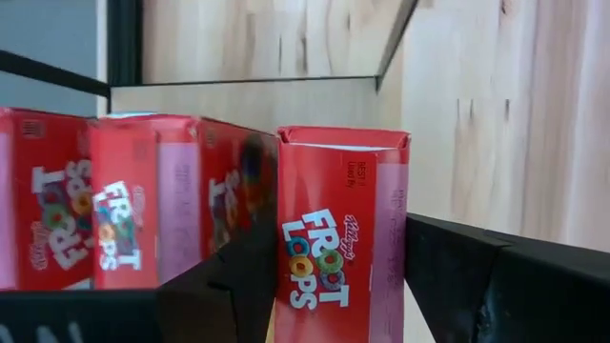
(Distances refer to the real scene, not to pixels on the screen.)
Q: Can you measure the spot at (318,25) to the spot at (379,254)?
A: roughly 8.7 inches
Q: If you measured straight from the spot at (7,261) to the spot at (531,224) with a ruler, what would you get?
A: roughly 12.3 inches
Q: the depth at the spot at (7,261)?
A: roughly 4.3 inches
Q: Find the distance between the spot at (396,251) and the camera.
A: roughly 3.5 inches
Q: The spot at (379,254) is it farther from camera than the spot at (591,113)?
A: no
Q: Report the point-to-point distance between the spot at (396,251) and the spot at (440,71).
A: roughly 7.9 inches
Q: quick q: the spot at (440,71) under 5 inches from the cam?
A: no
